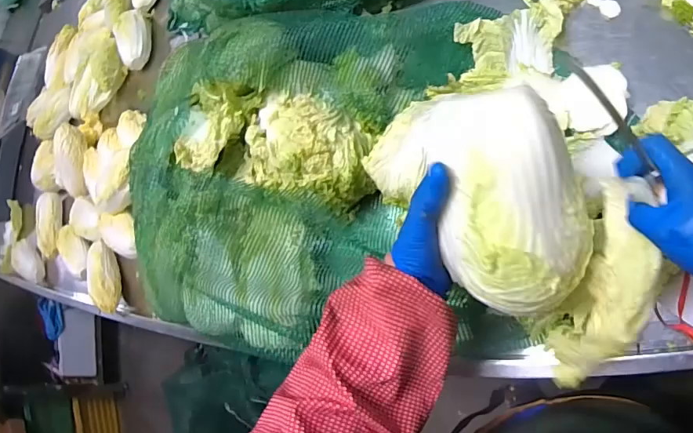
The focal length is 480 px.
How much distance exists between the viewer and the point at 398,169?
0.547 m

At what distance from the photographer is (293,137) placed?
602mm

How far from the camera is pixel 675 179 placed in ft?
0.932

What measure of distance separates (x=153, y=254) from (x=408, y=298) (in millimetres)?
453

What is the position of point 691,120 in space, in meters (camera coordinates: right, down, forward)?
(0.391, -0.107, 0.439)

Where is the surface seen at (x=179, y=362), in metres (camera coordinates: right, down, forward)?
(-0.803, 0.653, 2.041)

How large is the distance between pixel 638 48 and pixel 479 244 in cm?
39.5

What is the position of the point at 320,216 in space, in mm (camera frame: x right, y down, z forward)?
(-37, 1, 664)

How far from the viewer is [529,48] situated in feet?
1.848

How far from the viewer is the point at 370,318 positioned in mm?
382

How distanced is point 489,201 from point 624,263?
131mm

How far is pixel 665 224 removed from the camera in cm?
28.5

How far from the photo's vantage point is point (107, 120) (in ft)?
3.722

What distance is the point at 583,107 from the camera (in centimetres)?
50.7

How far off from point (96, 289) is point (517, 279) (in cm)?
88.9

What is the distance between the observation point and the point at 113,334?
2.400 meters
